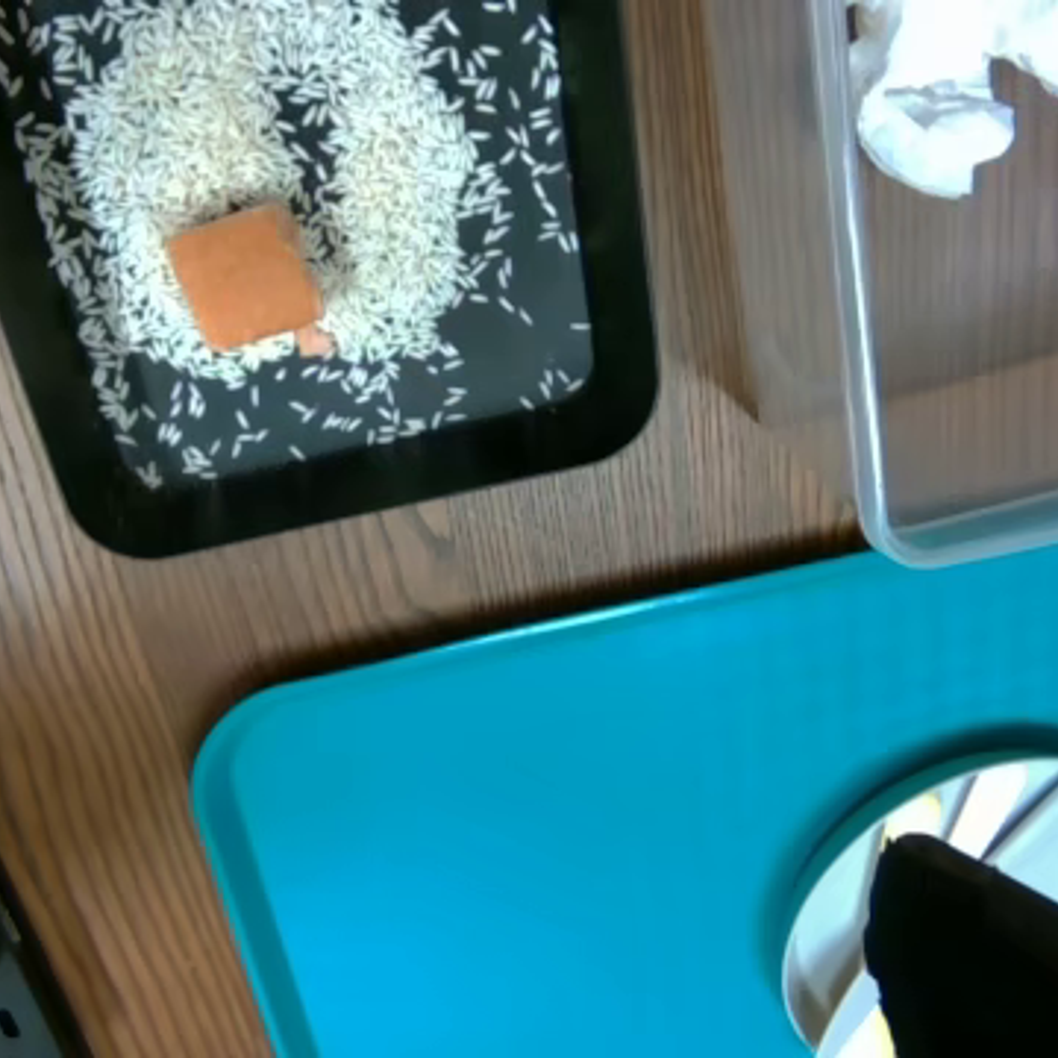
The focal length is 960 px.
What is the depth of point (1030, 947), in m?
0.072
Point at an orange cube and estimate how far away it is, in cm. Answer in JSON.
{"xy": [236, 263], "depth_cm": 28.1}
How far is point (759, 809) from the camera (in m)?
0.406
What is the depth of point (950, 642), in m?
0.386
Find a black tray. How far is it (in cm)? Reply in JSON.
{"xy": [154, 524], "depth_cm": 32.5}
